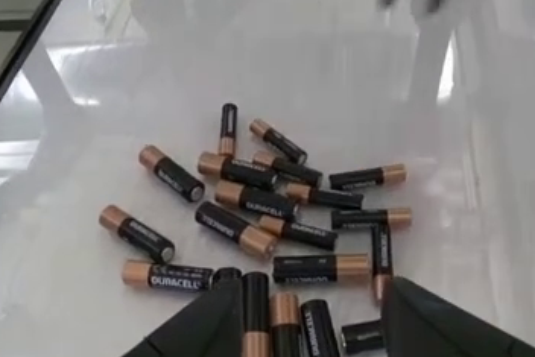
(1) How far are you from the small battery at [284, 303]? Measure from the fingertips. In centimetres, please. Reply in plain English.
Solution: It measures 13.1 centimetres.
